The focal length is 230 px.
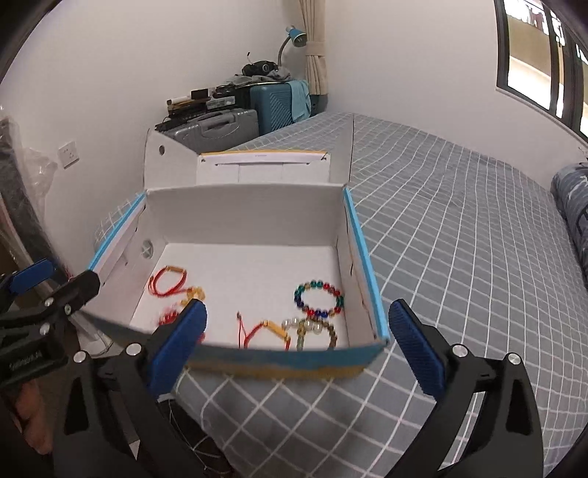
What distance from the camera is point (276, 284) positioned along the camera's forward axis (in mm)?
333

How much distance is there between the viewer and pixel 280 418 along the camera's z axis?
0.189 meters

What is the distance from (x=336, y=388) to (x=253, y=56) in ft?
4.795

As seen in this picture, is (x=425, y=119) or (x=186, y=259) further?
(x=425, y=119)

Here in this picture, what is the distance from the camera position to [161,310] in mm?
284

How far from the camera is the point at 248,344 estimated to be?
25.9 centimetres

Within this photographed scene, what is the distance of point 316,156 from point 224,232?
1.000ft

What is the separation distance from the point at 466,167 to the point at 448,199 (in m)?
0.375

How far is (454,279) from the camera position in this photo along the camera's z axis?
0.336m

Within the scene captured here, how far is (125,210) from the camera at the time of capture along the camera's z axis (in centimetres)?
47.7

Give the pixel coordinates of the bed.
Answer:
[459,221]

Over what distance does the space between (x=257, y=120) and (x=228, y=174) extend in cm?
59.2

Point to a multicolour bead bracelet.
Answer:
[319,299]

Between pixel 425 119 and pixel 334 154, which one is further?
pixel 425 119

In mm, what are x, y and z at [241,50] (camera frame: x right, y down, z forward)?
(-321, -1042, 891)

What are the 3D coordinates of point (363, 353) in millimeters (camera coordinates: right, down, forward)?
(52, 94, 164)

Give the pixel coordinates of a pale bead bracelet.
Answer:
(312, 327)

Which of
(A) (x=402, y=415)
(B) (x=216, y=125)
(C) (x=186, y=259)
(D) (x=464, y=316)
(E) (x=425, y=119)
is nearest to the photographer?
(A) (x=402, y=415)

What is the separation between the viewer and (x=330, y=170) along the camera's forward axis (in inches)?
20.87

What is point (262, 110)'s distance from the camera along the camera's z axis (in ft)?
3.154
